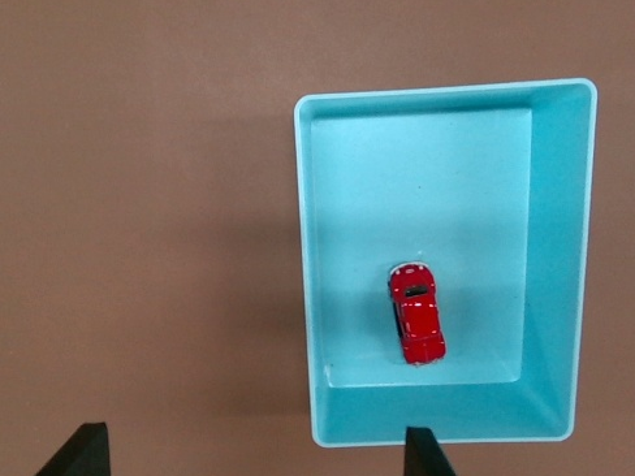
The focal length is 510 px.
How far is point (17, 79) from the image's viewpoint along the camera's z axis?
50.6 centimetres

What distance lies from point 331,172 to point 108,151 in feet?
0.766

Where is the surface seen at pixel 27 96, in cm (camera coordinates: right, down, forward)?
(-30.0, -14.6, 51.0)

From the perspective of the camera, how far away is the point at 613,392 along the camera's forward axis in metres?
0.565

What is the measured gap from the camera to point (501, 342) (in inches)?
21.84

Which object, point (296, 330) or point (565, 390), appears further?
point (296, 330)

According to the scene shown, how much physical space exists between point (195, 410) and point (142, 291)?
153 millimetres

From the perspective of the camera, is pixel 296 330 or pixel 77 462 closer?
pixel 77 462

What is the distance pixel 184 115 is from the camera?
51.3cm

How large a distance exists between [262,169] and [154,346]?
235 mm

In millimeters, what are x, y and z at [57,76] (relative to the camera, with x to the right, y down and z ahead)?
(-265, -166, 506)

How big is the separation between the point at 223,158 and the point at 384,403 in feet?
1.016

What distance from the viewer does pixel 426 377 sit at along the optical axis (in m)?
0.564

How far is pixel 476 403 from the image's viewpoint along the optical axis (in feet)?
1.728

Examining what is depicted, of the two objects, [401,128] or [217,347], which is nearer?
[401,128]

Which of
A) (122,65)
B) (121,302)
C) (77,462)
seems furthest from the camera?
(121,302)

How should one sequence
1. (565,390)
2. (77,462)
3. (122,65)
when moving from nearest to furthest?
1. (77,462)
2. (565,390)
3. (122,65)

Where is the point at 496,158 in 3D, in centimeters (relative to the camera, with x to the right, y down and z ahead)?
(18.0, -8.1, 52.0)

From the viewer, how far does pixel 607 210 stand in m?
0.528

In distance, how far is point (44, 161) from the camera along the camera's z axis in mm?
522

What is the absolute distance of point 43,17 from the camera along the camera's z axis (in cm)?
49.6

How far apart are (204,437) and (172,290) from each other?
0.183m

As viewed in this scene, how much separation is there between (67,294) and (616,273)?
0.596 m
